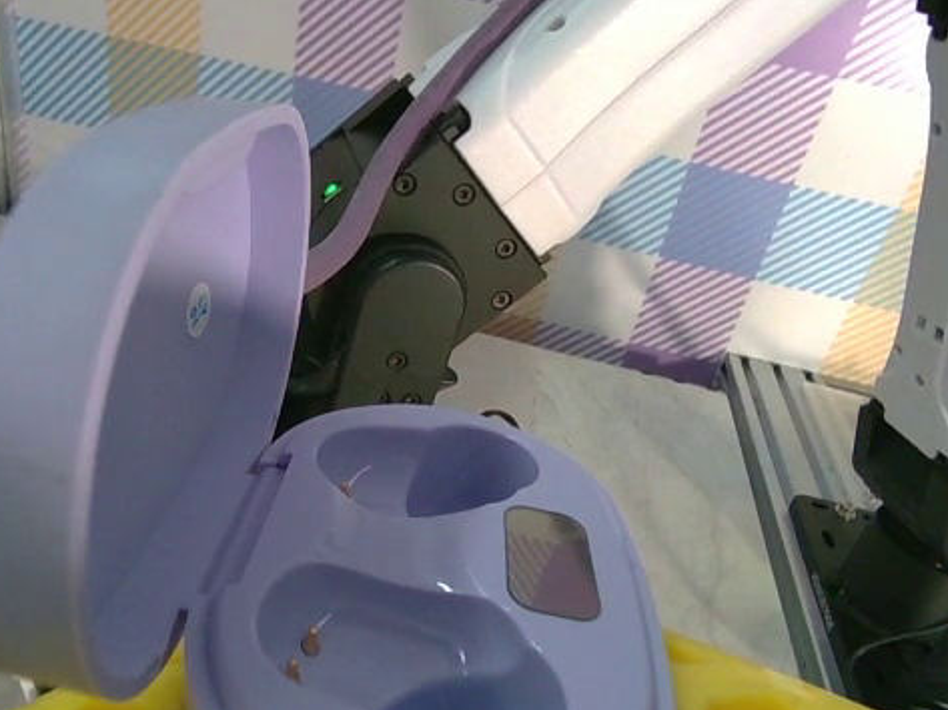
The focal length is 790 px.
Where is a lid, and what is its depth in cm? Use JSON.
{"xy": [87, 432], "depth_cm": 4.8}
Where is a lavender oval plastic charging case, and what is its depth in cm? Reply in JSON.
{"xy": [403, 592], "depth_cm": 7.0}
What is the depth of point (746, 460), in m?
0.60
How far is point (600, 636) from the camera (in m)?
0.07
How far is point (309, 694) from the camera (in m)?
0.06
